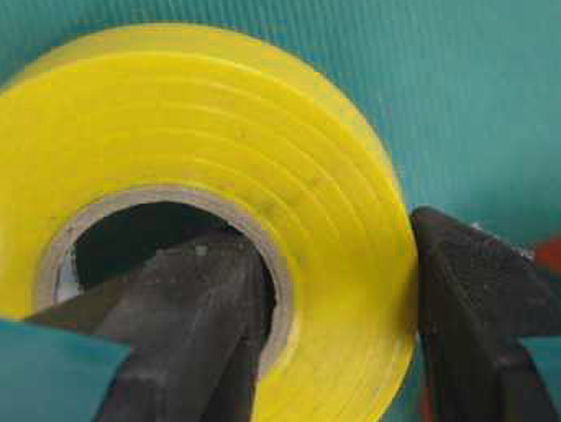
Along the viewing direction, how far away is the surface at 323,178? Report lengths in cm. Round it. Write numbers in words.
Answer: Thirteen centimetres.
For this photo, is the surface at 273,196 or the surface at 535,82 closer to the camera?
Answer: The surface at 273,196.
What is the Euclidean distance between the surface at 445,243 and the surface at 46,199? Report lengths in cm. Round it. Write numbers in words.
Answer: Five centimetres.
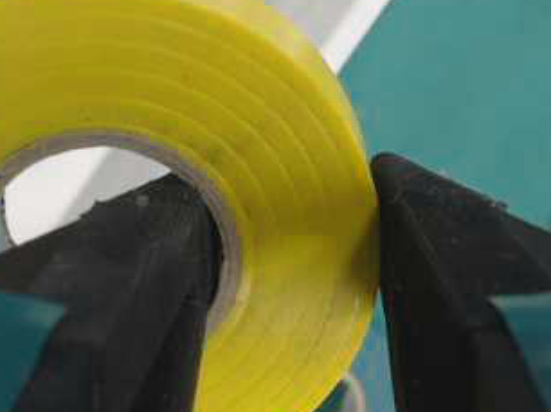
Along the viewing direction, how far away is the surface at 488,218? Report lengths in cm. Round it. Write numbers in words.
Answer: Thirteen centimetres.
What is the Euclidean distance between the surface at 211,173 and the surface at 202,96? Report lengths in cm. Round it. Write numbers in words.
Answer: One centimetre.
